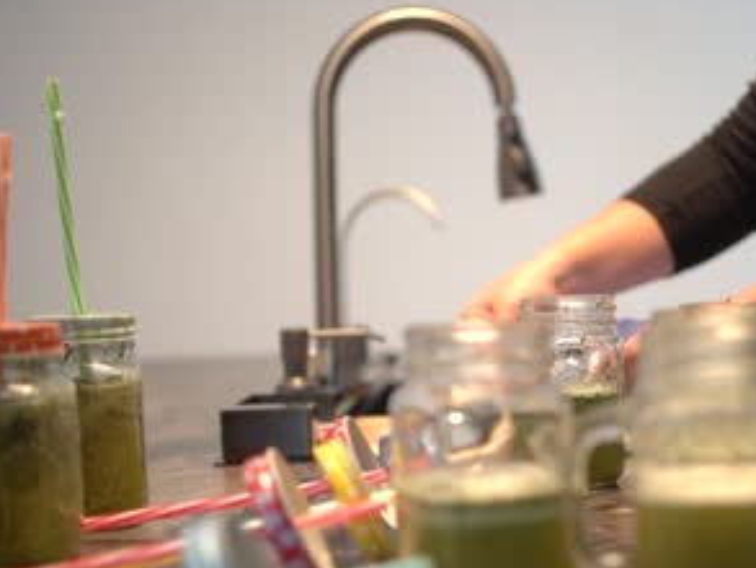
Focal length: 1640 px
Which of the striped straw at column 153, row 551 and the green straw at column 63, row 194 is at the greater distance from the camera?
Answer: green straw
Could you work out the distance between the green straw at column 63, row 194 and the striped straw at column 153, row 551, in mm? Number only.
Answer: 260
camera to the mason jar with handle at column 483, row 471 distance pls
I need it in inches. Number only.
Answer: 31.5
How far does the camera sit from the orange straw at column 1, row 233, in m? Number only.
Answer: 0.900
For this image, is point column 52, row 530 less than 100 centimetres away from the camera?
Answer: Yes.
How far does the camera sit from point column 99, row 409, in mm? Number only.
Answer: 971
